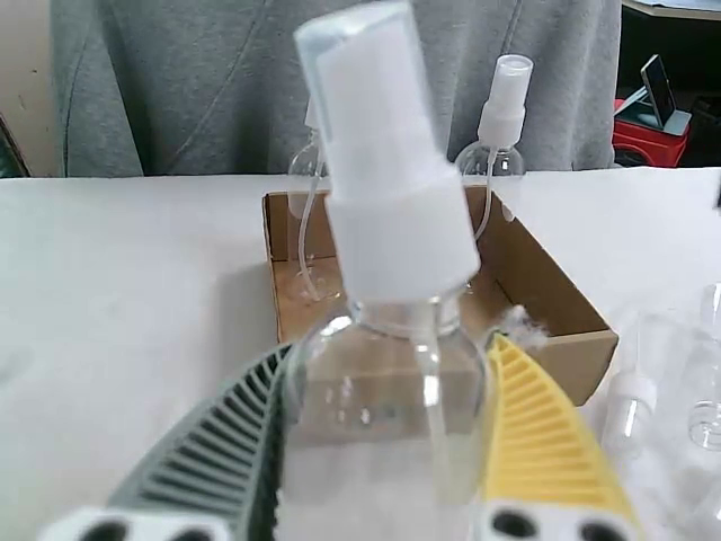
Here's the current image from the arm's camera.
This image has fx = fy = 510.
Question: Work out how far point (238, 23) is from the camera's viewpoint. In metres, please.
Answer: 0.433 m.

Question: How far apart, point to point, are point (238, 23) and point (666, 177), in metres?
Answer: 0.439 m.

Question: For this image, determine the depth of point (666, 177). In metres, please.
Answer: 0.520 m.

